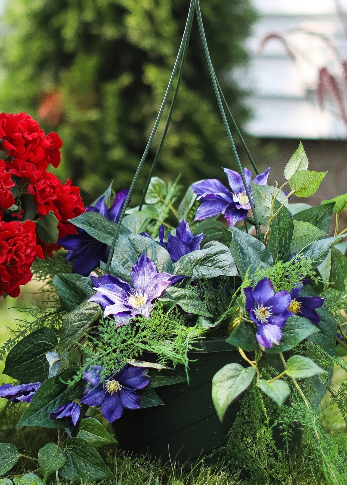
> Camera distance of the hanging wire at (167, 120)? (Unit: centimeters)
111.7
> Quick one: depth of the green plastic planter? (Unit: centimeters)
90.3
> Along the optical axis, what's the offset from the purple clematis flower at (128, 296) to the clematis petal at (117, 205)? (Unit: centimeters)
20.2
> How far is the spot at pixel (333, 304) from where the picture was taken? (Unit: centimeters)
98.6
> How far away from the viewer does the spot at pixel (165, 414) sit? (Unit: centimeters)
90.9
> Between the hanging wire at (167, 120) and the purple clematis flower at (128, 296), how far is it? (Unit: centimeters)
36.4
